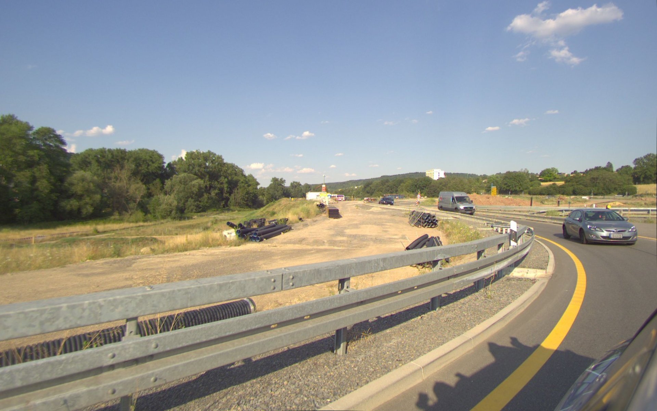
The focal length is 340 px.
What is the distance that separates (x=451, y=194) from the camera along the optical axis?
39730 millimetres

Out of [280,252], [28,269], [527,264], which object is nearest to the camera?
[527,264]

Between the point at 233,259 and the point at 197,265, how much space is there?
1.94m

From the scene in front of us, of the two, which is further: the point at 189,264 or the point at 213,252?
the point at 213,252

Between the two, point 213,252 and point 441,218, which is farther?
point 441,218

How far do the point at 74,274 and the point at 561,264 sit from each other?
14.8 meters

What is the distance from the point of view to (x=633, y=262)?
9.28m

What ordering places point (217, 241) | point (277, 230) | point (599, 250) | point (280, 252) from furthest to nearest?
point (277, 230) > point (217, 241) > point (280, 252) > point (599, 250)

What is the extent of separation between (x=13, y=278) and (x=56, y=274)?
42.8 inches

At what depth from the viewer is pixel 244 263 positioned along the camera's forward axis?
1344 centimetres

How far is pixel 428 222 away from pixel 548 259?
66.2 ft

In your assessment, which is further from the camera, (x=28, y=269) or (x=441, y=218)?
(x=441, y=218)

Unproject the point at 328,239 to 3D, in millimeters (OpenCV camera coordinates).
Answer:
(273, 2436, 22701)

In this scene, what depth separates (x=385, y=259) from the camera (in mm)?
14591

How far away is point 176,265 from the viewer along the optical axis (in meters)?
13.0

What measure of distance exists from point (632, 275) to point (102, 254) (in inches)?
817

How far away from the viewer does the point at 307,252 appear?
17346mm

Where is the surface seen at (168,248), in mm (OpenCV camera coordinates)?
(-8409, 2411, 18324)

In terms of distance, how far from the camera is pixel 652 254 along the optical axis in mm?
10548

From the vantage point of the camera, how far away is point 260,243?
21.8 m

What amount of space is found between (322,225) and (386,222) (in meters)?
6.09

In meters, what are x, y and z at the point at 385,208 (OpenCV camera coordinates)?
(9.62, 0.97, 53.05)

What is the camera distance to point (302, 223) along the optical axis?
30.9 m
